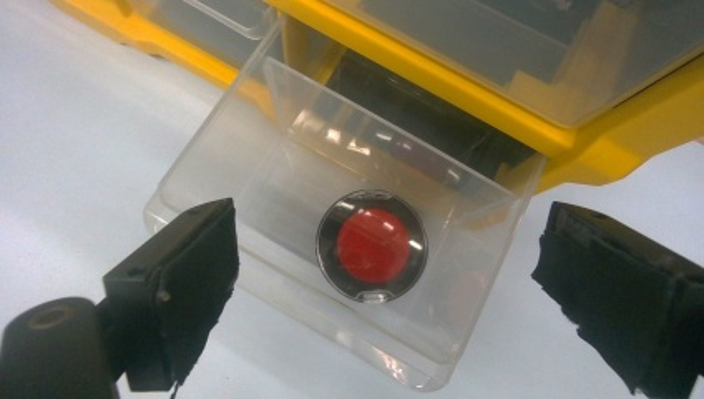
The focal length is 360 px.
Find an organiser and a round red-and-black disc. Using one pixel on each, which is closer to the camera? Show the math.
Organiser: at (279, 153), depth ≈ 23.8 cm
Round red-and-black disc: at (372, 241), depth ≈ 19.4 cm
Comparison: 19.4 < 23.8
Closer: round red-and-black disc
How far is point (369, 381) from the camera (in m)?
0.21
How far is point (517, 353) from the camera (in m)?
0.22
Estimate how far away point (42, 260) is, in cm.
20.8
